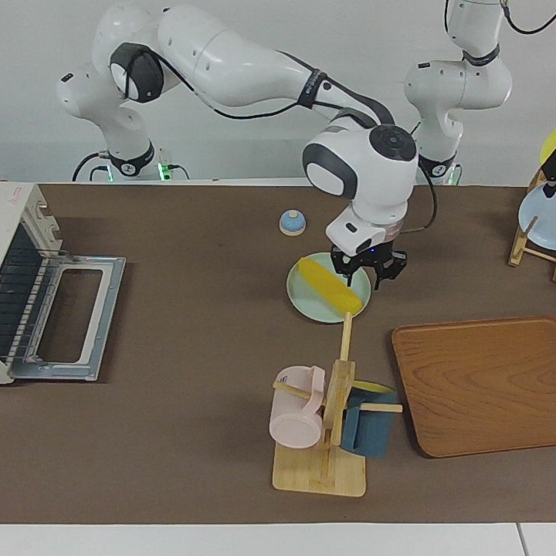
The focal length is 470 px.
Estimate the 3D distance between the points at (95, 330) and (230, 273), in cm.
30.8
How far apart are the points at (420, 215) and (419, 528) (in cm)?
71.3
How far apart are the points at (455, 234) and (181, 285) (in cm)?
66.6
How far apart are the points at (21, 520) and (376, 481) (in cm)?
59.5
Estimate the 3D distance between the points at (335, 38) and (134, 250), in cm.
99.8
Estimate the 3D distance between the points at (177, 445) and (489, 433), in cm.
57.0
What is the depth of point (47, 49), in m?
1.55
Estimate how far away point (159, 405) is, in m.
0.90
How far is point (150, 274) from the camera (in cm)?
107.5
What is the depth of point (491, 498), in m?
0.81
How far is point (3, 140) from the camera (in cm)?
182.9
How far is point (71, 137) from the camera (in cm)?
184.0
